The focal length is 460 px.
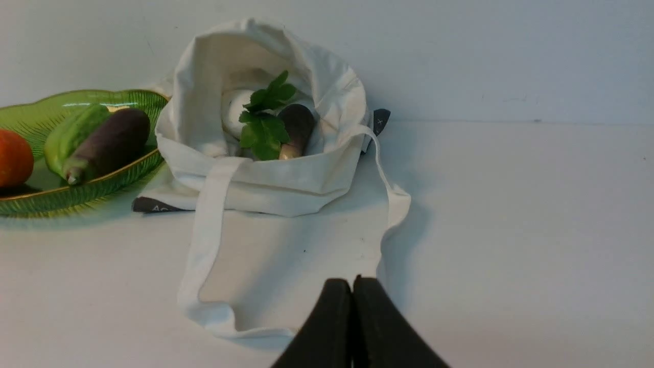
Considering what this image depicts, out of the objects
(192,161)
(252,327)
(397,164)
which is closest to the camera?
(252,327)

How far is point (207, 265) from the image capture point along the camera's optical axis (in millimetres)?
301

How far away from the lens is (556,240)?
38.4 centimetres

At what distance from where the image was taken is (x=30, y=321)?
30.3 centimetres

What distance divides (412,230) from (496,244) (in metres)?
0.068

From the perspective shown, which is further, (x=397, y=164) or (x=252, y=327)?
(x=397, y=164)

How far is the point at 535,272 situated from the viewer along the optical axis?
0.352 metres

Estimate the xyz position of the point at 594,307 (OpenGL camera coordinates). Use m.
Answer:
(0.186, -0.082, -0.323)

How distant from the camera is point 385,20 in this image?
0.491m

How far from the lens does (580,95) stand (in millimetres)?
530

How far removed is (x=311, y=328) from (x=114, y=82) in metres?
0.563

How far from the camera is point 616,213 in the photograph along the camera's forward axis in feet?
1.368

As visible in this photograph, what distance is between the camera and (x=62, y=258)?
1.164 feet

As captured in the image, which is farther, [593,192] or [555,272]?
[593,192]

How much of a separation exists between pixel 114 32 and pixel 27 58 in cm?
12.3

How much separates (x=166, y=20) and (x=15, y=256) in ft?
0.948

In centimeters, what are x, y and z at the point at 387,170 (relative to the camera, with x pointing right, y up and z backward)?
(6.2, 1.9, -47.4)

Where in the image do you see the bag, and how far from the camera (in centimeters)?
[286, 179], 37.6 centimeters
